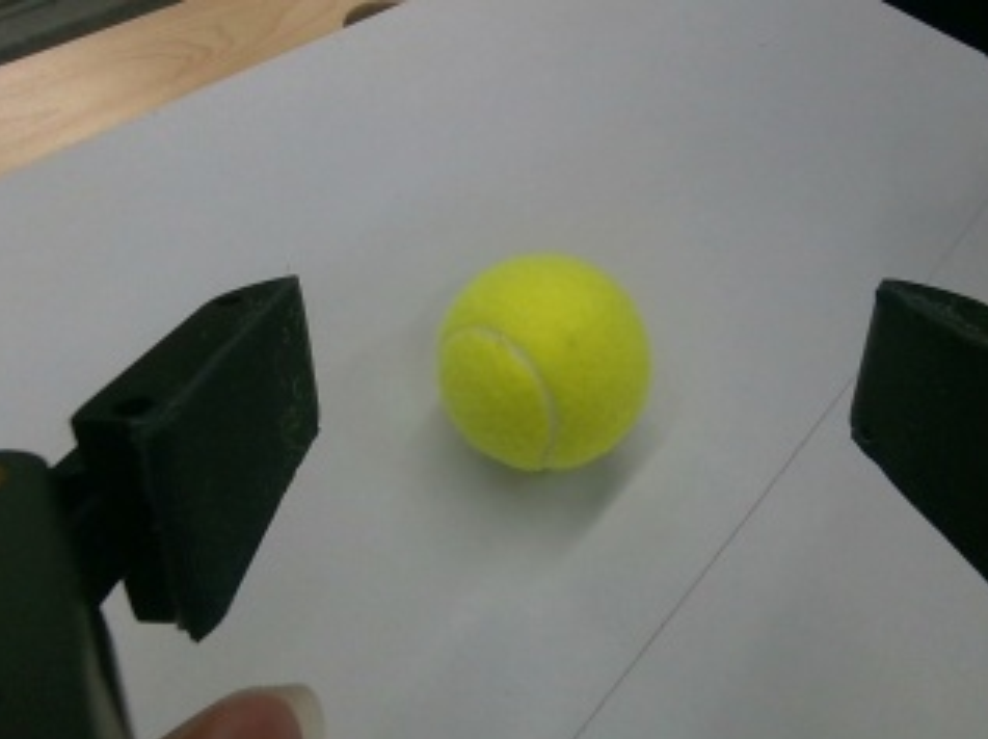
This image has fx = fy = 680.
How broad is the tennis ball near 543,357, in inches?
About 2.4 in.

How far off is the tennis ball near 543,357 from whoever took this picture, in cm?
About 18.2 cm.

